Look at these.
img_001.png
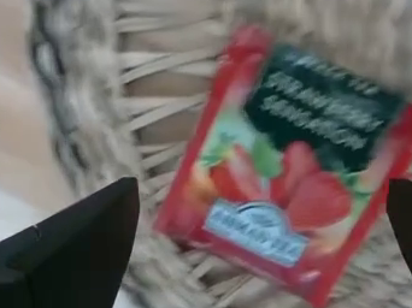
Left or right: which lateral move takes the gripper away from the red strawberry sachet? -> left
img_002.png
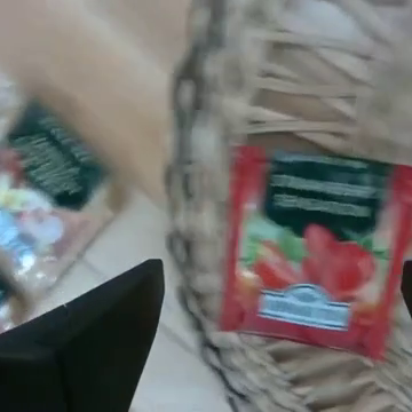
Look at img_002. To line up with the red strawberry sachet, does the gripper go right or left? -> right
